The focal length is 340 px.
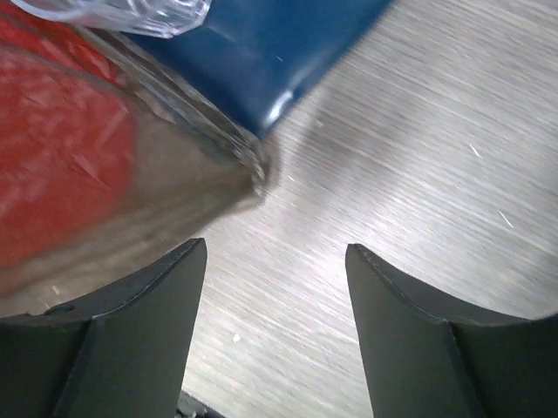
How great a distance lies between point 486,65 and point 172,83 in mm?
196

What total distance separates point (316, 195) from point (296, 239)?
37 mm

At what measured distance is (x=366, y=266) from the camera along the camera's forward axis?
0.115m

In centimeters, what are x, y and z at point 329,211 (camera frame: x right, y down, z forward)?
(3.4, 0.2, 23.9)

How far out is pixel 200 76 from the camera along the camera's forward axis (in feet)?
0.757

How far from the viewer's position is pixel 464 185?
8.33 inches

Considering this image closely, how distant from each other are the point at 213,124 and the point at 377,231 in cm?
13.6

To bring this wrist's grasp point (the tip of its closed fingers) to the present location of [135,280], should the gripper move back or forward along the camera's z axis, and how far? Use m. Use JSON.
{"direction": "back", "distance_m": 0.053}

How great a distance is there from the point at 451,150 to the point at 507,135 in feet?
0.102

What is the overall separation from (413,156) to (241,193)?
0.391 feet

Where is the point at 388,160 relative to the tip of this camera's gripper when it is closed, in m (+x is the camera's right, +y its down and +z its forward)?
(0.072, -0.049, 0.069)

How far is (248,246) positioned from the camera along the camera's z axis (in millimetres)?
264

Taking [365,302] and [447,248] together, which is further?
[447,248]

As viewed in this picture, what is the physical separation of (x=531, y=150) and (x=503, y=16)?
0.247 feet

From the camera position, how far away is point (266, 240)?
25.9 cm

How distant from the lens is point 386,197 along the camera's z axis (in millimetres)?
226

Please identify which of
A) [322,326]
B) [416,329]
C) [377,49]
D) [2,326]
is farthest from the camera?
[322,326]

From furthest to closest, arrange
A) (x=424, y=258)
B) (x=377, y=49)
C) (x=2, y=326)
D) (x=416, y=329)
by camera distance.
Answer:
(x=424, y=258) > (x=377, y=49) > (x=416, y=329) > (x=2, y=326)

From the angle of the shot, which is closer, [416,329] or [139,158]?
[416,329]

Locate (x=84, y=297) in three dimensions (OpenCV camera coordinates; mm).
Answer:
(-50, 23, 86)

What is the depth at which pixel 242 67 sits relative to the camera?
22.2 centimetres

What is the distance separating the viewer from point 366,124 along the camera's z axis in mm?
215

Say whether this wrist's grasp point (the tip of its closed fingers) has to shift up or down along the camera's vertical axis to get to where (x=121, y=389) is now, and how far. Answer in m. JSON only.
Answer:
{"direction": "down", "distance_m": 0.022}

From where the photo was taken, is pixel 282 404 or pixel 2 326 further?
pixel 282 404

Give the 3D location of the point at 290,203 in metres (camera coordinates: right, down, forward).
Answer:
(0.007, -0.004, 0.244)

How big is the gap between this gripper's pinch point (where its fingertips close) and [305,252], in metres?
0.108

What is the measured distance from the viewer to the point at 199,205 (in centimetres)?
24.4
